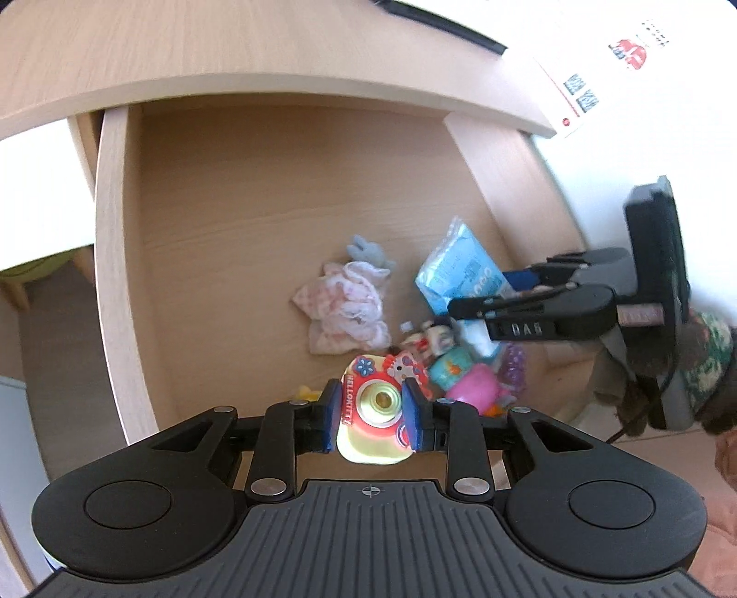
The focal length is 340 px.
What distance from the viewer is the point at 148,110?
20.7cm

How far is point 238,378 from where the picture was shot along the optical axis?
204 millimetres

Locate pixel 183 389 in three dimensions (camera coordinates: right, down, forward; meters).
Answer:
(-0.120, 0.055, 0.186)

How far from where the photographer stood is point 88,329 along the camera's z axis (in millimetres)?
645

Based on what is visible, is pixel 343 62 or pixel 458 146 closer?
pixel 343 62

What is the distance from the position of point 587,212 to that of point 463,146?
0.174 metres

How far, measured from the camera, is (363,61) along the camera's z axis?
19.7cm

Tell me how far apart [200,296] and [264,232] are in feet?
0.221

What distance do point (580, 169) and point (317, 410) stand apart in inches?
15.68

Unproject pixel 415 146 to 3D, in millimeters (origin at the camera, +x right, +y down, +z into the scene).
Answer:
(45, -168, 335)

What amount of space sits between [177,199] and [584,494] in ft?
0.890

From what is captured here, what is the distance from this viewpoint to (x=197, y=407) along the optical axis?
0.188 m

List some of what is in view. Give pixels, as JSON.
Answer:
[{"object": "open wooden drawer", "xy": [111, 276]}, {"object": "small doll", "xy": [433, 338]}, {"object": "blue packet", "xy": [454, 272]}]

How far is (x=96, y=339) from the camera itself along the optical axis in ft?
2.138

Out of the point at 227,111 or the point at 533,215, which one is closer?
the point at 227,111

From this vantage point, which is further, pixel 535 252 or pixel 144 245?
pixel 535 252

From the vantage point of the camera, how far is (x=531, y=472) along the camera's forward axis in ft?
0.198

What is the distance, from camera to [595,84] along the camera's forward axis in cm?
26.4
